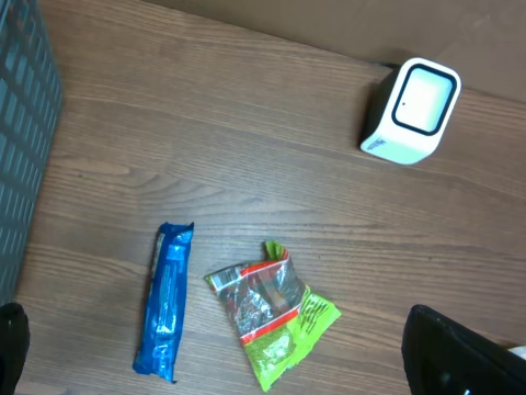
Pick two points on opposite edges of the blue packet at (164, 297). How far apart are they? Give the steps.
True span ≈ 17.4 cm
Endpoints: (153, 372), (176, 225)
Span in the image = √((176 − 153)² + (372 − 225)²) = 149 px
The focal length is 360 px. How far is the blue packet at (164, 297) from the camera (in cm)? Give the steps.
Distance from the camera = focal length × true span / span in the image = 360 × 17.4 / 149 = 42.0 cm
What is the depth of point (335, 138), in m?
0.54
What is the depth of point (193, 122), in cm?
51.0
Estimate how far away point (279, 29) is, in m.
0.54
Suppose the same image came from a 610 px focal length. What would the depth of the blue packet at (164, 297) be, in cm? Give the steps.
Distance from the camera = focal length × true span / span in the image = 610 × 17.4 / 149 = 71.2 cm
